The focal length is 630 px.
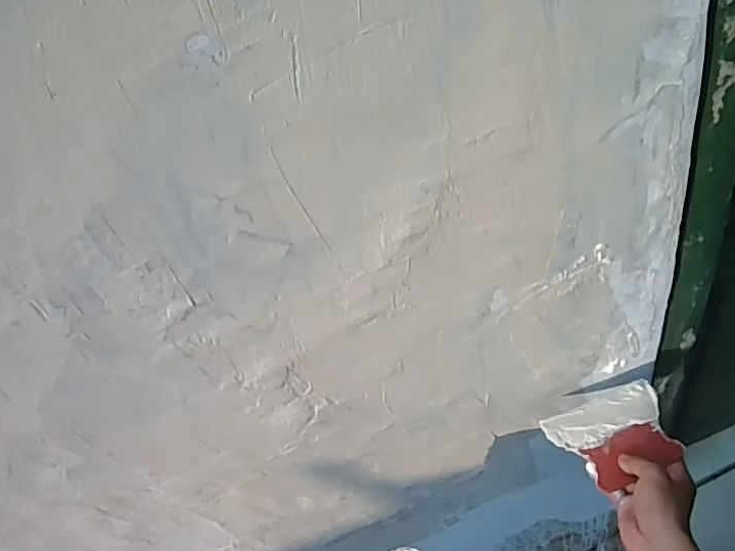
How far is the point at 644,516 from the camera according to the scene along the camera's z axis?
45.3 cm

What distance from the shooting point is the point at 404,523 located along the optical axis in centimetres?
77.3

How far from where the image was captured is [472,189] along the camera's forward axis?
37.7 cm

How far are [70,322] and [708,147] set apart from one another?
1.502 feet

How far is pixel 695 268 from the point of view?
54.2 cm

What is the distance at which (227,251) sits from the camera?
358mm

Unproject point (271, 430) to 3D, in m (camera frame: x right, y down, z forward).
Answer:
(-0.083, 0.126, 0.510)

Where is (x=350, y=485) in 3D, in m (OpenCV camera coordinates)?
(-0.023, 0.222, 0.647)

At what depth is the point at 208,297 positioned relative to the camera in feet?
1.242

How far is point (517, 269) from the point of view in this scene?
0.447 meters

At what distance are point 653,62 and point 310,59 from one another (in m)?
0.199

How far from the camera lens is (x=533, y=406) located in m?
0.630

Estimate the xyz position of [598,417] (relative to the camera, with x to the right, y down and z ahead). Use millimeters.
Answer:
(228, 140, 579)

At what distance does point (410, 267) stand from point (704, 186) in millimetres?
255

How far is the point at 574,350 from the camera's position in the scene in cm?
56.6
